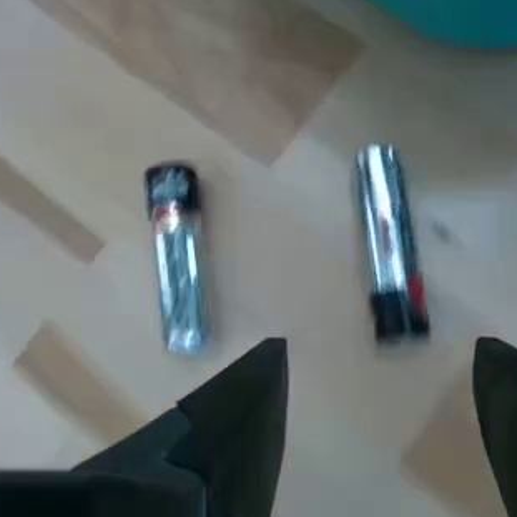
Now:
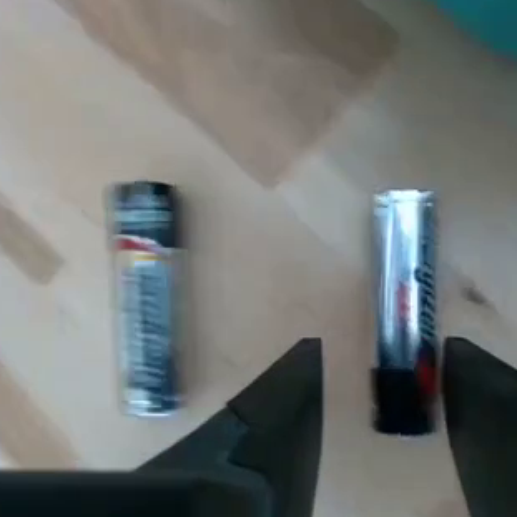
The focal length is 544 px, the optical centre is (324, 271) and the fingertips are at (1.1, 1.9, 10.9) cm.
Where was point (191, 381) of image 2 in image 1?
[219, 325]
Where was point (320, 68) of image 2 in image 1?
[300, 71]
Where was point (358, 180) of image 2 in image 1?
[342, 154]
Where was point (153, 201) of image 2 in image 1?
[176, 176]
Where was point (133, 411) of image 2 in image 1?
[173, 348]
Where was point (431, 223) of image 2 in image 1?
[400, 172]
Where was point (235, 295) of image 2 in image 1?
[249, 251]
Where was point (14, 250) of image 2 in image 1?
[61, 236]
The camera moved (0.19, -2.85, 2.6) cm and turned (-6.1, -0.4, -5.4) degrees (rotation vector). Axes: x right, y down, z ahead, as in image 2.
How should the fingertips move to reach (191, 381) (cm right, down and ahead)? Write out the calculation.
Match in image 1: (219, 325)
Lens distortion: small
Without the rotation = (219, 325) rotated by (6.1, 0.4, 5.4) degrees = (221, 257)
Disparity in y = 257 - 381 = -124 px
Pixels from centre = 257 - 271 = -14 px
Depth = (focal length · move down - pixels from centre · move ahead) / disparity = (544 · (-2.85) - (-14) · 2.6) / (-124) = (-1550.4 - (-36.4)) / (-124) = -1514 / (-124) = 12.2 cm
Right of the camera = (x - centre x) · depth / focal length = (191 - 324) · 12.2 / 544 = -3.0 cm
Down from the camera = (y - centre y) · depth / focal length = (381 - 271) · 12.2 / 544 = 2.5 cm
From the fingertips = (right, down, depth) - fingertips = (-3.0, 2.5, 12.2) - (1.1, 1.9, 10.9) = (-4.1, 0.6, 1.3) cm
Between the fingers? maybe
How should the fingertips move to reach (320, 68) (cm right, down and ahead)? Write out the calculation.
Match in image 1: (300, 71)
Lens distortion: small
Without the rotation = (300, 71) rotated by (6.1, 0.4, 5.4) degrees = (325, 1)
Disparity in y = 1 - 68 = -67 px
Pixels from centre = 1 - 271 = -270 px
Depth = (focal length · move down - pixels from centre · move ahead) / disparity = (544 · (-2.85) - (-270) · 2.6) / (-67) = (-1550.4 - (-702)) / (-67) = -848.4 / (-67) = 12.7 cm
Right of the camera = (x - centre x) · depth / focal length = (320 - 324) · 12.7 / 544 = -0.1 cm
Down from the camera = (y - centre y) · depth / focal length = (68 - 271) · 12.7 / 544 = -4.7 cm
From the fingertips = (right, down, depth) - fingertips = (-0.1, -4.7, 12.7) - (1.1, 1.9, 10.9) = (-1.2, -6.6, 1.8) cm
Between the fingers? no
